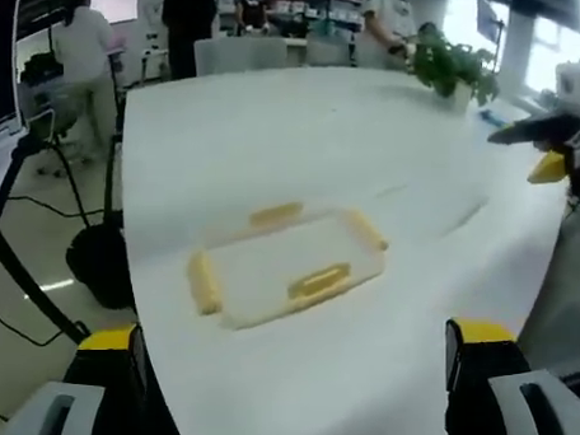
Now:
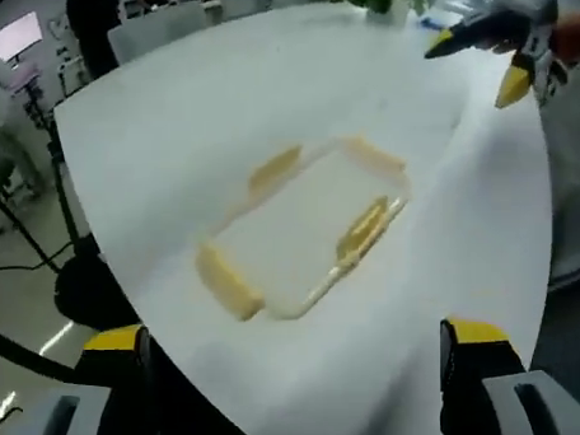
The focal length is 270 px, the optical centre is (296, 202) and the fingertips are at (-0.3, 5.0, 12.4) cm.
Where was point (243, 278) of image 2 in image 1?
[215, 286]
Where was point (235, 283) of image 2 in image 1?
[209, 287]
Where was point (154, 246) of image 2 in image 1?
[164, 239]
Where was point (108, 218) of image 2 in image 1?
[139, 207]
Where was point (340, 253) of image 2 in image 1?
[291, 294]
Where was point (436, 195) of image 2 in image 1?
[409, 276]
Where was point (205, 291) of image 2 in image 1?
[186, 284]
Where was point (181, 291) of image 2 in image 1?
[170, 277]
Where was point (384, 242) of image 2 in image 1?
[339, 300]
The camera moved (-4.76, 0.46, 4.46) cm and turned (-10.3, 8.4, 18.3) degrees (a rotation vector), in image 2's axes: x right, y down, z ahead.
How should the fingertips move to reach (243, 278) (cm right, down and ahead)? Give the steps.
Same point in image 1: (215, 286)
Lens distortion: small
Corrected for the turn = (215, 286) rotated by (10.3, -8.4, -18.3) degrees = (199, 266)
Disparity in x = 199 - 243 = -44 px
Pixels from centre = 199 - 296 = -97 px
Depth = (focal length · move right - pixels from centre · move ahead) / disparity = (270 · (-4.76) - (-97) · 4.46) / (-44) = (-1285.2 - (-432.62)) / (-44) = -852.58 / (-44) = 19.4 cm
Right of the camera ≈ -4.0 cm
Down from the camera ≈ 5.7 cm
Offset = (right, down, depth) - fingertips = (-4.0, 5.7, 19.4) - (-0.3, 5.0, 12.4) = (-3.7, 0.7, 7.0) cm
Would closing now pinch that exact spot? no
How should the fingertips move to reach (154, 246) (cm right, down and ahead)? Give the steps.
Same point in image 1: (164, 239)
Lens distortion: too large to triangulate
Depth by eye ≈ 21.8 cm
Right of the camera ≈ -12.8 cm
Down from the camera ≈ 3.9 cm
Offset = (right, down, depth) - fingertips = (-12.8, 3.9, 21.8) - (-0.3, 5.0, 12.4) = (-12.5, -1.1, 9.4) cm
Would closing now pinch that exact spot? no
